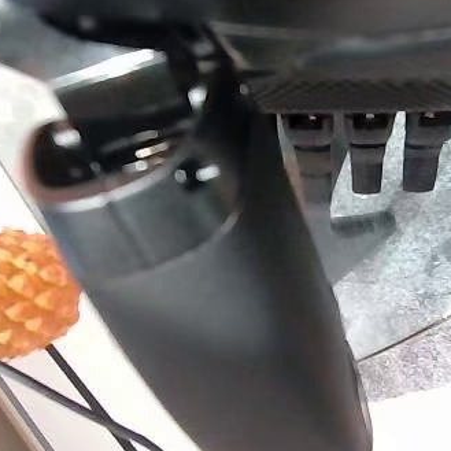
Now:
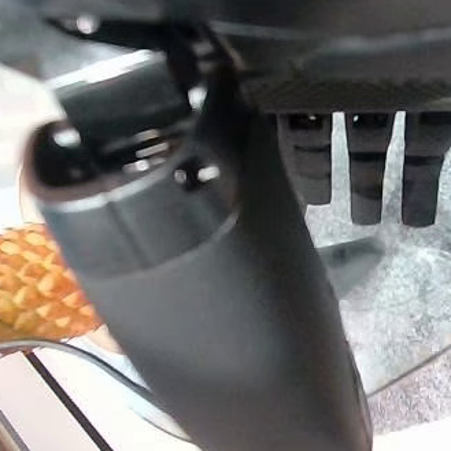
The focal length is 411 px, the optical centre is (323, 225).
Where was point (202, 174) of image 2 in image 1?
on the gripper
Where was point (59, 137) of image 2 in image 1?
on the gripper
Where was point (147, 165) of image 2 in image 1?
on the gripper
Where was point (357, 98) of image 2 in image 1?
on the gripper
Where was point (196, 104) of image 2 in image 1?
on the gripper
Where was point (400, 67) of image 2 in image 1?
on the gripper
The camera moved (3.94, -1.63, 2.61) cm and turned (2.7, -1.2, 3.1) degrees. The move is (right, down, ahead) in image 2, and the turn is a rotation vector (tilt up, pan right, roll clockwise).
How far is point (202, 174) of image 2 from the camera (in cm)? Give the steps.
In image 1: it moves with the camera, so can't triangulate
Depth: about 5.4 cm
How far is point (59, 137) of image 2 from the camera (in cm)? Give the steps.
In image 1: it moves with the camera, so can't triangulate
Depth: about 5.4 cm
